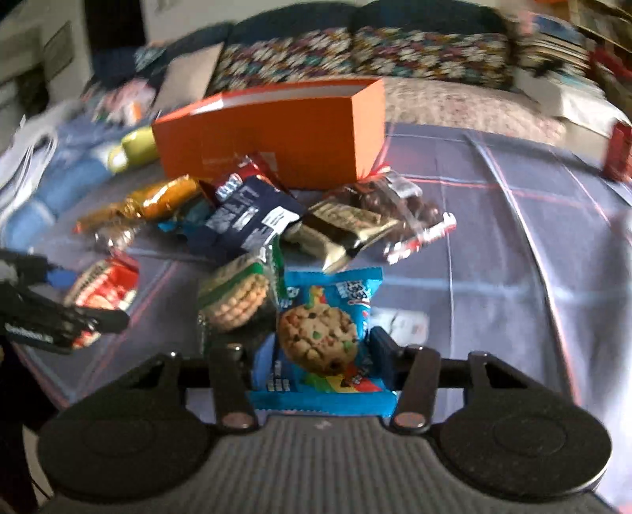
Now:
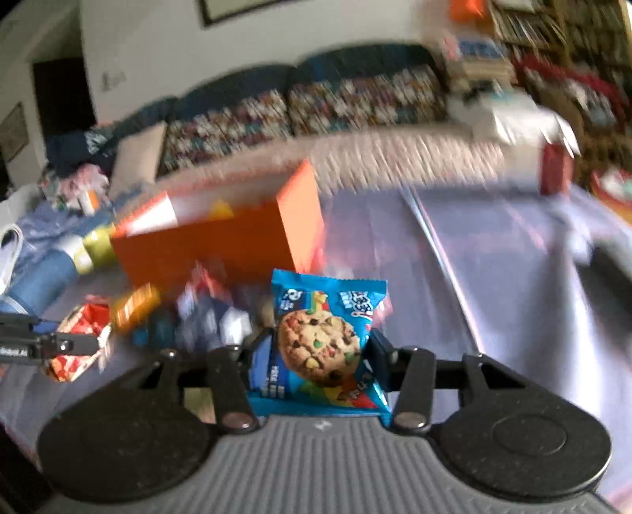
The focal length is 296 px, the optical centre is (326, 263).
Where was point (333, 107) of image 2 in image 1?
[399, 54]
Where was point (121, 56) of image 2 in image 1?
out of view
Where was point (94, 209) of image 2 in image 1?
[137, 120]
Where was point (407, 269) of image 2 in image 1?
[476, 204]
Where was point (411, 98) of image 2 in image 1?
[479, 59]
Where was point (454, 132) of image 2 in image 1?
[520, 102]
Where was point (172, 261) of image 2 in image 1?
[218, 154]
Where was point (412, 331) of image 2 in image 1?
[481, 266]
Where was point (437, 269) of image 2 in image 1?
[507, 211]
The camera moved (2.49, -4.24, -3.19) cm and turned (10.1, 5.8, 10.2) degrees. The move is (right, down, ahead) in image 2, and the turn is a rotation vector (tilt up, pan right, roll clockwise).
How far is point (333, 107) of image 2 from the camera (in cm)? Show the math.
Match in image 1: (399, 54)
Lens distortion: too large to triangulate
Estimated depth ≈ 125.4 cm
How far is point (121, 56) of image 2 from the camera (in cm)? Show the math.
Match in image 1: out of view, so can't triangulate
Estimated depth ≈ 140.0 cm
